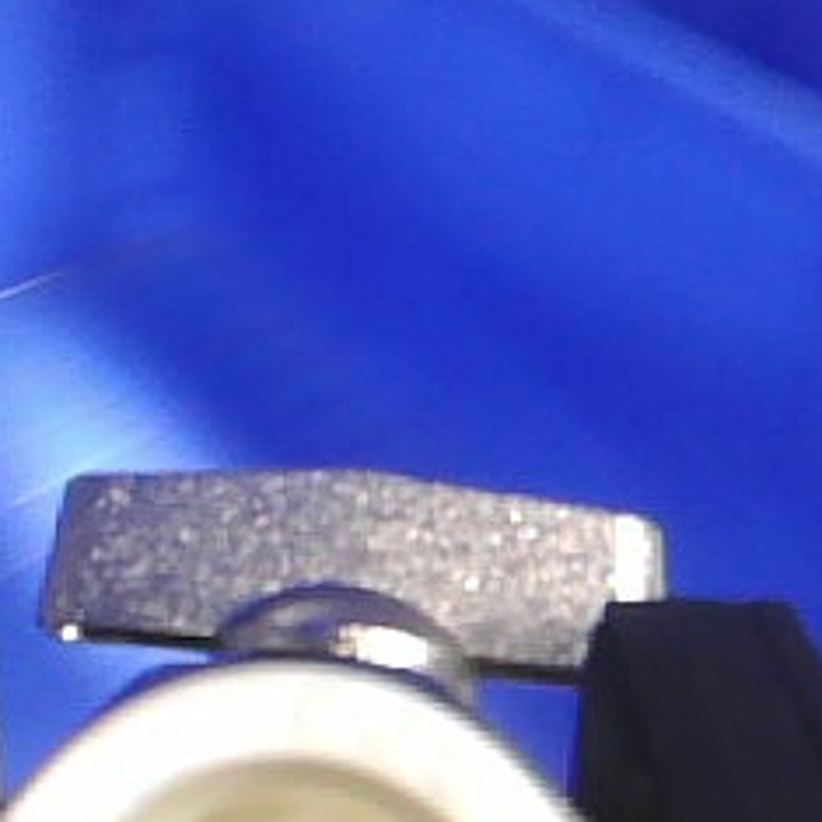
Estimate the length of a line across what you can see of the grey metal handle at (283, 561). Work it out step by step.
True size: about 4.0 cm
Opposite edges: (55, 541), (661, 594)
Size in the image = sqrt((661 - 55)^2 + (594 - 541)^2) = 608 px
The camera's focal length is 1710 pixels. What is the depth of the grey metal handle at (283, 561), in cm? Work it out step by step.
Depth = focal length * true size / size in the image = 1710 * 4.0 / 608 = 11.2 cm
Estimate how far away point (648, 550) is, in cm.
11.4
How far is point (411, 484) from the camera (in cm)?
11.9
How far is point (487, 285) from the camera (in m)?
0.502
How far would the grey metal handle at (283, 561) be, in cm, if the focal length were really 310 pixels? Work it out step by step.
Depth = focal length * true size / size in the image = 310 * 4.0 / 608 = 2.0 cm
